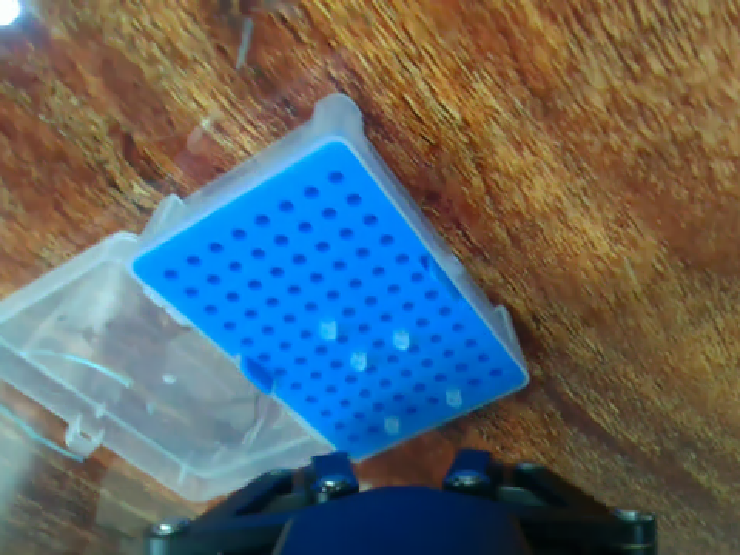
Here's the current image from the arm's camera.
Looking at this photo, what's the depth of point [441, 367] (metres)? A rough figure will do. Maybe 0.25 metres.
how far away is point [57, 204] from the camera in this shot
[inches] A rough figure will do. 10 inches or so.
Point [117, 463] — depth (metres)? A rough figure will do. I'd estimate 0.33 metres.
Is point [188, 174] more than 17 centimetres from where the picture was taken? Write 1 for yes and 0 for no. 1
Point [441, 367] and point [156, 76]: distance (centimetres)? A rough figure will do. 13 centimetres or so.
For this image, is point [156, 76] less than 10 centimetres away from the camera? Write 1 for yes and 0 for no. 0
